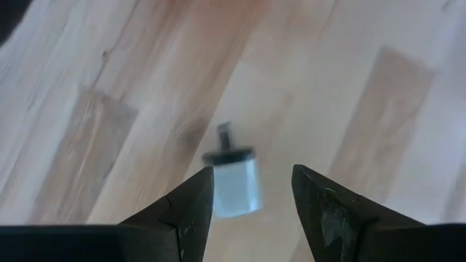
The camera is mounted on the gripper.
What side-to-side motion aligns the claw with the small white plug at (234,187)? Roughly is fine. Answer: Left by 0.01 meters
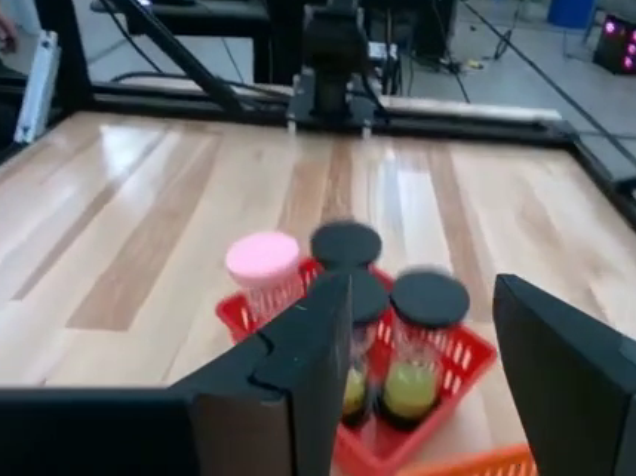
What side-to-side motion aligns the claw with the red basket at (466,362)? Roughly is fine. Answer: Right by 0.05 meters
